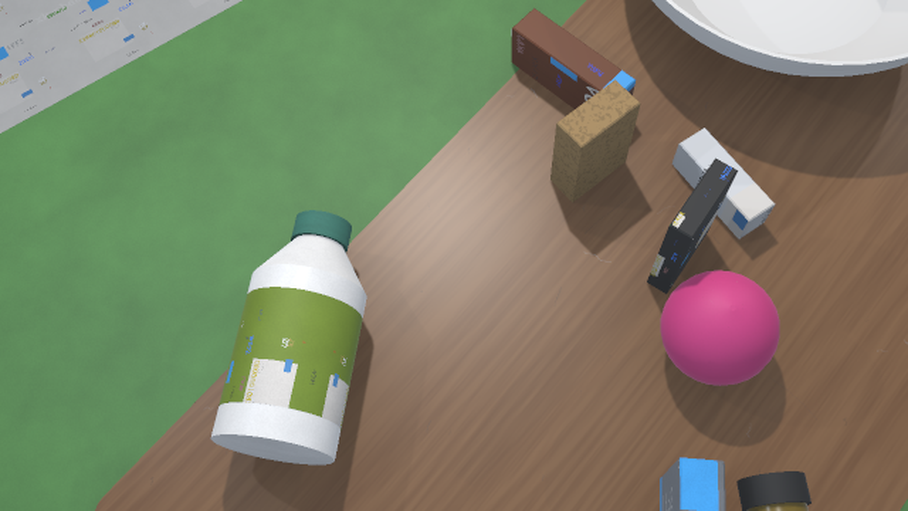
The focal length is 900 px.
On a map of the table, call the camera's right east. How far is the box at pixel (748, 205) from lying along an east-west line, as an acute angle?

57 degrees.

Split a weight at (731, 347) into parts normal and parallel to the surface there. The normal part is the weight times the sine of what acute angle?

52 degrees.

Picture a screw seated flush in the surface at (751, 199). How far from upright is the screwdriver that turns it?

0 degrees.

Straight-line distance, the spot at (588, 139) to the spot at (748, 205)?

10 centimetres.

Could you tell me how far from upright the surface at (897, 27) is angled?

52 degrees.

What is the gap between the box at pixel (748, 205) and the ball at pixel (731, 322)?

4 centimetres.

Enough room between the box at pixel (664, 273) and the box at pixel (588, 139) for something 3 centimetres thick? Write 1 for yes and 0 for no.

1

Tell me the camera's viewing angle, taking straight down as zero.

24 degrees.

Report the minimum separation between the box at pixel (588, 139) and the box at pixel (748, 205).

3 centimetres.

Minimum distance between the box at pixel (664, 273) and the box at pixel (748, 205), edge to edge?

1 centimetre.

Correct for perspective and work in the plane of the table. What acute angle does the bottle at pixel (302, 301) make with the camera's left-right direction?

82 degrees.

